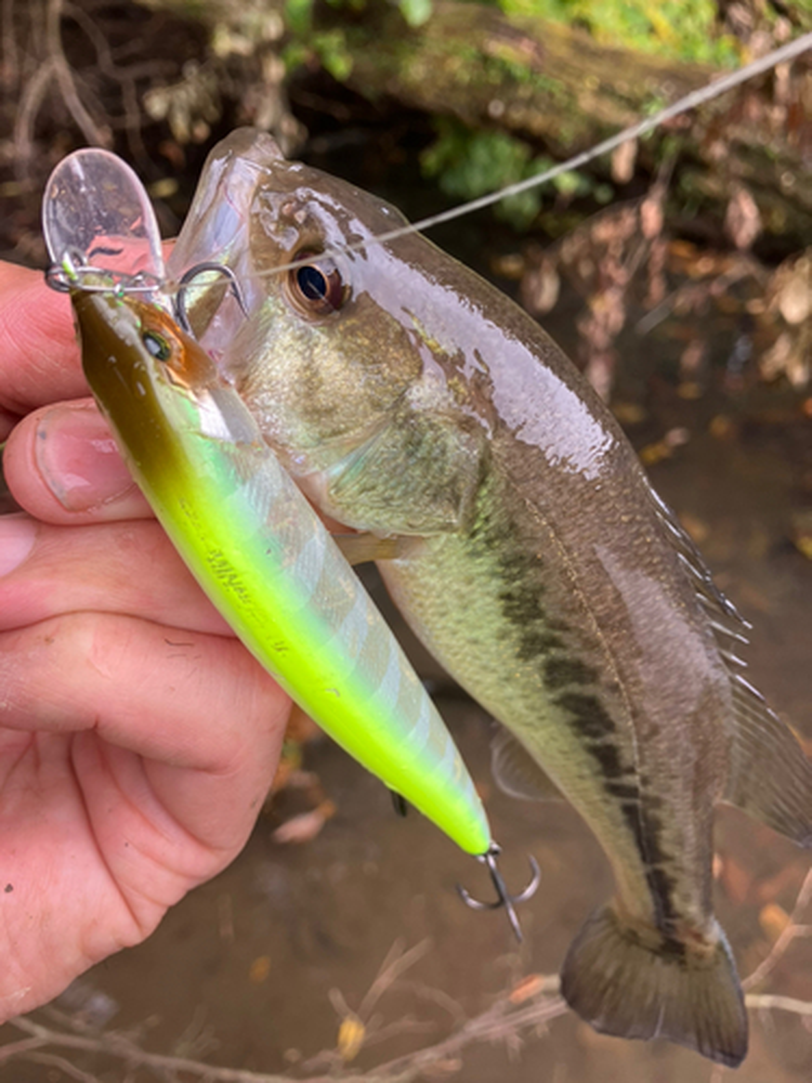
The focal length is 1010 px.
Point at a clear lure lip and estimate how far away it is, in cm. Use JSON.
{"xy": [102, 226], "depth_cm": 14.9}
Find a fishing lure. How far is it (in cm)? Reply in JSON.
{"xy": [245, 510], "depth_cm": 14.4}
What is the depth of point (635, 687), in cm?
20.0
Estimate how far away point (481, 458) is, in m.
0.179
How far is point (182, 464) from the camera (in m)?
0.139
